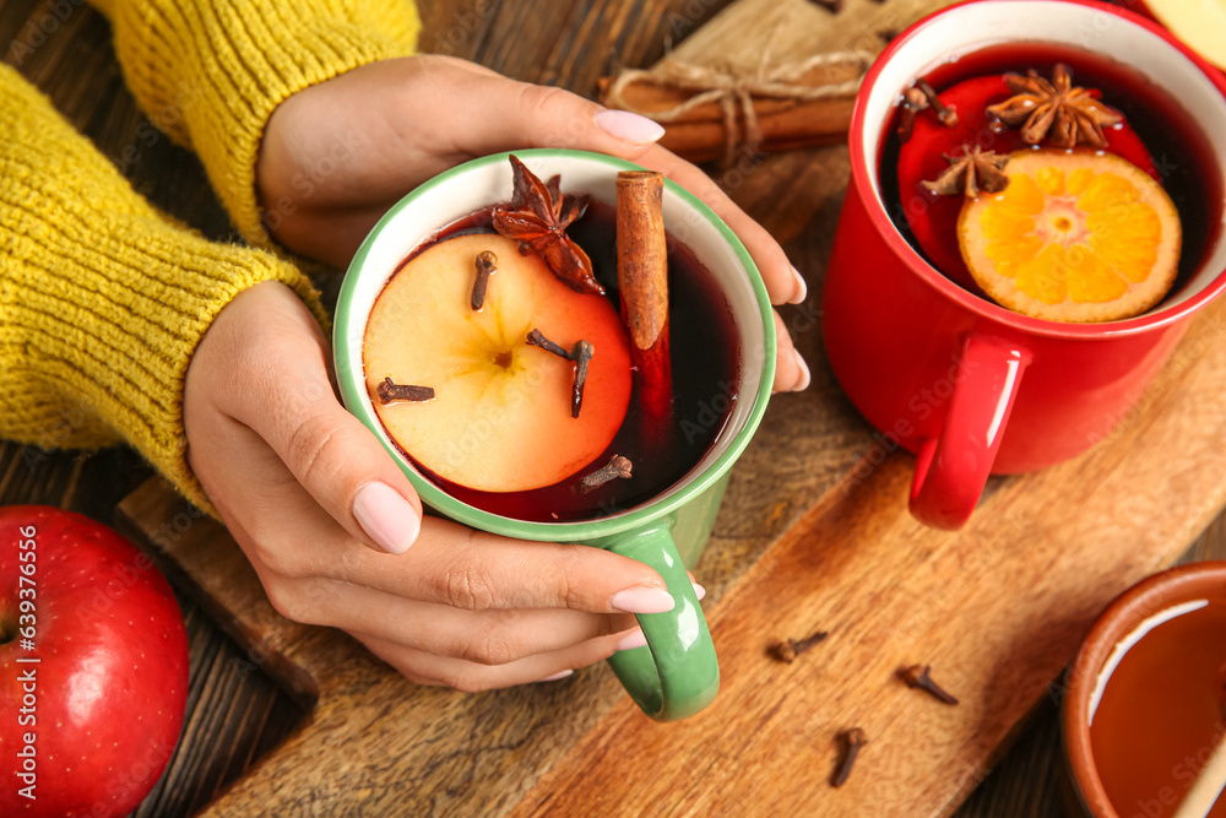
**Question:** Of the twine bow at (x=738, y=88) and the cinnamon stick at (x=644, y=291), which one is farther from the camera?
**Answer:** The twine bow

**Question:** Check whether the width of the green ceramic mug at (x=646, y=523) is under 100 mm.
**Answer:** Yes

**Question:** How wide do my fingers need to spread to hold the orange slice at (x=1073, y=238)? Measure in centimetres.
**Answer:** 4.7 cm

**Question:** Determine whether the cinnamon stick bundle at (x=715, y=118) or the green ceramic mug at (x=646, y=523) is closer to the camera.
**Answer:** The green ceramic mug

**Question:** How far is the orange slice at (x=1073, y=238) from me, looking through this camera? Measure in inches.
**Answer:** 11.3 in

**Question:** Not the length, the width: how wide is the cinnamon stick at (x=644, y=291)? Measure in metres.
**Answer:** 0.009 m

